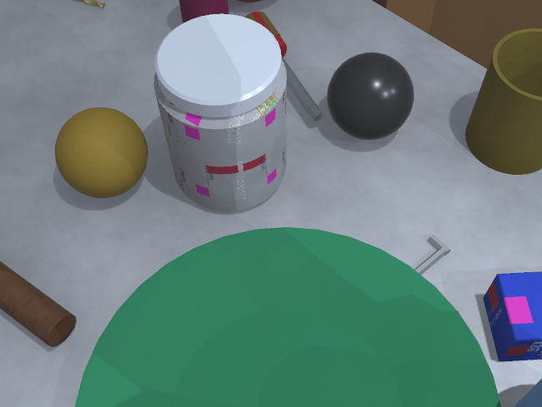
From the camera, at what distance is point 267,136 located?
440 mm

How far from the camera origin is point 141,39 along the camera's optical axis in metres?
0.604

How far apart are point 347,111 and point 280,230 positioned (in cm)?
10.5

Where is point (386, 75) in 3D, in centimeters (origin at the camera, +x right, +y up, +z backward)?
(8.4, 9.3, -48.7)

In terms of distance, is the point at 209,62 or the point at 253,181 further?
the point at 253,181

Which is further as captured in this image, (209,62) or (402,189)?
(402,189)

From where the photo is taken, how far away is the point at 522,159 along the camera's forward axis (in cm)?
49.9

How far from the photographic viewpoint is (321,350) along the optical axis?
435 mm

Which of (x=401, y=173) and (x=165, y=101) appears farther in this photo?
(x=401, y=173)

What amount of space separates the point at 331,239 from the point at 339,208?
1.85 inches

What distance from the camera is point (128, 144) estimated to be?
0.469 meters

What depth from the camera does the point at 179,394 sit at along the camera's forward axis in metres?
0.421

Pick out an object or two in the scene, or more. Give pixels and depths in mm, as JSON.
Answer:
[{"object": "ball", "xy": [101, 152], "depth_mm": 459}, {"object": "jar", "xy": [224, 110], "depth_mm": 406}]

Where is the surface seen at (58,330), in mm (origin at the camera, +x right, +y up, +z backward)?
(-139, -83, -432)

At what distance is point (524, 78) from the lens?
522 mm

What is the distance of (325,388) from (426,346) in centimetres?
7.0

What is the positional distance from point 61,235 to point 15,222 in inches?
1.54

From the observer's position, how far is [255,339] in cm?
44.0
